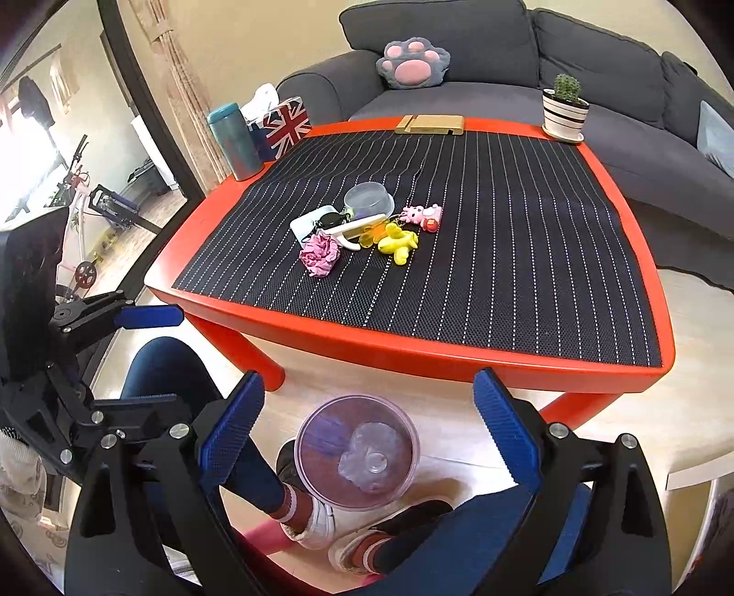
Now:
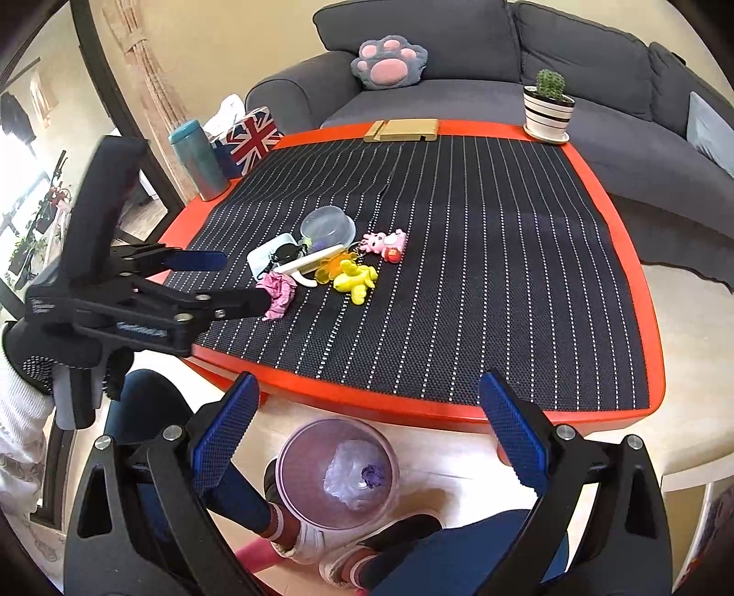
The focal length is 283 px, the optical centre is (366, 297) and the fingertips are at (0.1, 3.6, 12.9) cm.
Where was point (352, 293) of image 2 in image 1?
[395, 254]
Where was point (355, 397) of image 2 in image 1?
[400, 343]
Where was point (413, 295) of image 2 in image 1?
[450, 259]
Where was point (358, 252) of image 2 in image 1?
[398, 222]
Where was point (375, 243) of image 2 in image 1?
[414, 214]
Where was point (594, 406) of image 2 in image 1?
[614, 359]
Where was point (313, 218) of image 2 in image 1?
[355, 192]
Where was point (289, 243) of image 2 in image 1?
[332, 212]
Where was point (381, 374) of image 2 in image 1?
[425, 323]
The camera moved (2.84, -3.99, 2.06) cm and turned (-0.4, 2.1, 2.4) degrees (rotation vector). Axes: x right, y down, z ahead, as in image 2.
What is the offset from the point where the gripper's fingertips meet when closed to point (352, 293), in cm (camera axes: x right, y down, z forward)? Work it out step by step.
Match in image 1: (395, 254)
Lens distortion: small
Corrected for the turn = (395, 254) rotated by (0.4, -2.1, -2.4) degrees = (383, 251)
Disparity in y = 251 - 293 = -42 px
Pixels from centre = 251 - 297 = -46 px
Depth = (focal length * move down - pixels from centre * move ahead) / disparity = (283 * (-3.99) - (-46) * 2.06) / (-42) = (-1129.17 - (-94.76)) / (-42) = -1034.41 / (-42) = 24.6 cm
Right of the camera = (x - centre x) * depth / focal length = (352 - 366) * 24.6 / 283 = -1.2 cm
Down from the camera = (y - centre y) * depth / focal length = (293 - 297) * 24.6 / 283 = -0.3 cm
Offset = (right, down, depth) - fingertips = (-1.2, -0.3, 24.6) - (0.1, 3.6, 12.9) = (-1.3, -3.9, 11.7) cm
Would the fingertips close on that exact spot? no
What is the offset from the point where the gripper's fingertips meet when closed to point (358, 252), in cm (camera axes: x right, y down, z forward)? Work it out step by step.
Match in image 1: (398, 222)
Lens distortion: small
Corrected for the turn = (398, 222) rotated by (0.4, -2.1, -2.4) degrees = (384, 219)
Disparity in y = 219 - 252 = -33 px
Pixels from centre = 219 - 297 = -78 px
Depth = (focal length * move down - pixels from centre * move ahead) / disparity = (283 * (-3.99) - (-78) * 2.06) / (-33) = (-1129.17 - (-160.68)) / (-33) = -968.49 / (-33) = 29.3 cm
Right of the camera = (x - centre x) * depth / focal length = (358 - 366) * 29.3 / 283 = -0.8 cm
Down from the camera = (y - centre y) * depth / focal length = (252 - 297) * 29.3 / 283 = -4.7 cm
Offset = (right, down, depth) - fingertips = (-0.8, -4.7, 29.3) - (0.1, 3.6, 12.9) = (-0.9, -8.3, 16.4) cm
Would the fingertips close on that exact spot? no
